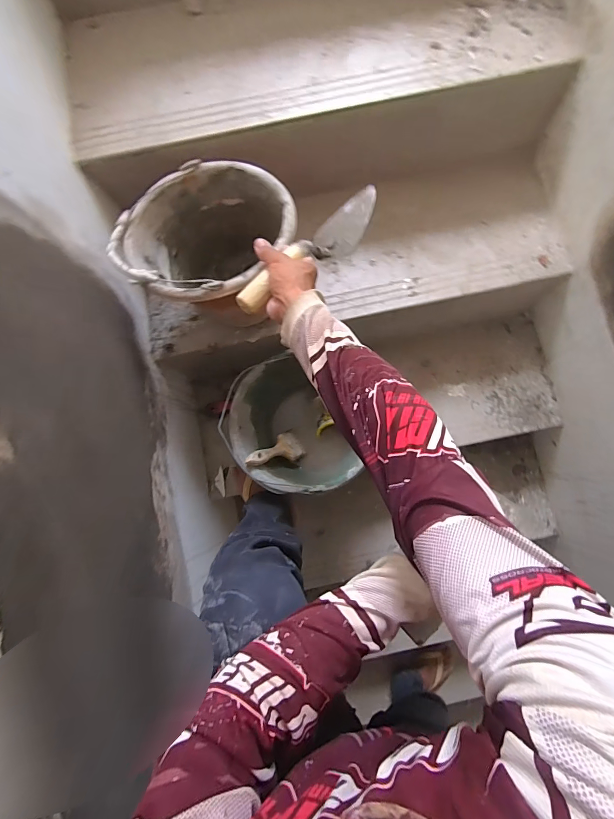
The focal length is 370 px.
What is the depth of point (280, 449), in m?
0.714
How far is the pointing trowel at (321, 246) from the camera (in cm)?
53.0
